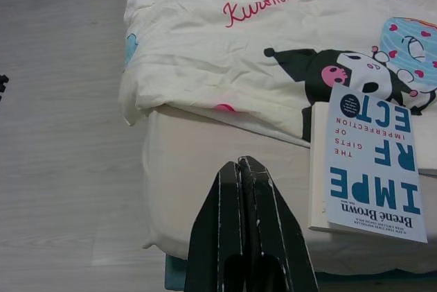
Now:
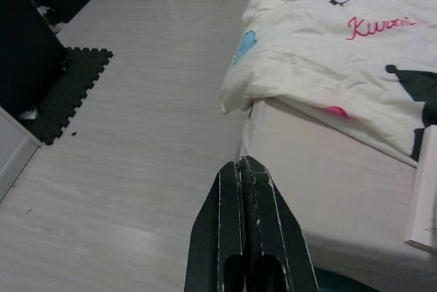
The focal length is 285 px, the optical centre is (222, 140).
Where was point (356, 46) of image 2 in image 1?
[234, 34]
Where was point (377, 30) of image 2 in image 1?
[252, 12]
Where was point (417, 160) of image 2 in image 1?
[309, 140]
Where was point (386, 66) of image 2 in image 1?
[265, 51]
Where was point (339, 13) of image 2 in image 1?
[212, 1]
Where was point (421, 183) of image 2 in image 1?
[314, 164]
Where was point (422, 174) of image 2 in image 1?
[313, 154]
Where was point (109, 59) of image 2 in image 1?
[5, 84]
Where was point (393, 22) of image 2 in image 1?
[266, 2]
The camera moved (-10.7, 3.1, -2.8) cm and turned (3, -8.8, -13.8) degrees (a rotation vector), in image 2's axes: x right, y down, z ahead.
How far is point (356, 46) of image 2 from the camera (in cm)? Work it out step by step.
Same point in image 1: (234, 34)
Lens distortion: small
Corrected for the turn = (234, 34) rotated by (-3, 8.8, 13.8) degrees = (301, 59)
Shift in x = 301 − 356 = -55 px
Pixels from centre = 301 − 222 = 79 px
Depth = (focal length × move right − pixels from centre × move ahead) / shift = (285 × (-10.7) − 79 × (-2.8)) / (-55) = (-3049.5 − (-221.2)) / (-55) = -2828.3 / (-55) = 51.4 cm
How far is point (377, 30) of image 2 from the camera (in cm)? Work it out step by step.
Same point in image 1: (252, 12)
Lens distortion: small
Corrected for the turn = (252, 12) rotated by (-3, 8.8, 13.8) degrees = (325, 41)
Shift in x = 325 − 377 = -52 px
Pixels from centre = 325 − 222 = 103 px
Depth = (focal length × move right − pixels from centre × move ahead) / shift = (285 × (-10.7) − 103 × (-2.8)) / (-52) = (-3049.5 − (-288.4)) / (-52) = -2761.1 / (-52) = 53.1 cm
